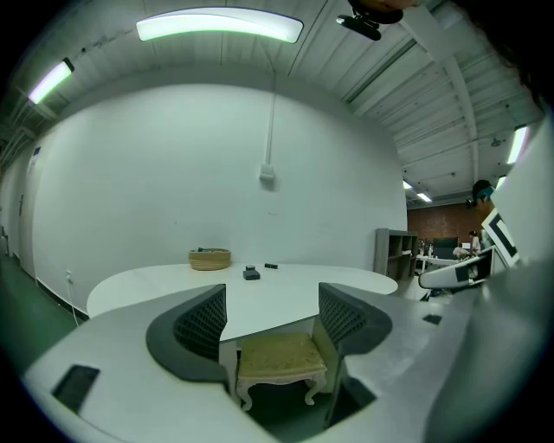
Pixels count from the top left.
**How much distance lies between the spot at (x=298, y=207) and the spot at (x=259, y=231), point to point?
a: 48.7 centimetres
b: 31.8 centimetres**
b

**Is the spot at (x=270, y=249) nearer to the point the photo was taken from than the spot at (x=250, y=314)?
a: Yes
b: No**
b

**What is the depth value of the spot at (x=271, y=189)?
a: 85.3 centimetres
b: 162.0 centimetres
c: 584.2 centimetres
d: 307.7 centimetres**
a

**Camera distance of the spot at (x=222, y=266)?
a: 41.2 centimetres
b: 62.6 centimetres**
b

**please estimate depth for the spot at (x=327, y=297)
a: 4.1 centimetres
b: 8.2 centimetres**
b

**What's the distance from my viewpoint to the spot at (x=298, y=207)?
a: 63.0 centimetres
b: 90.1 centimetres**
b

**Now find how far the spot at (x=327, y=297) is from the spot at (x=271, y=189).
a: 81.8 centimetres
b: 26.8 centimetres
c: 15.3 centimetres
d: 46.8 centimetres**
a

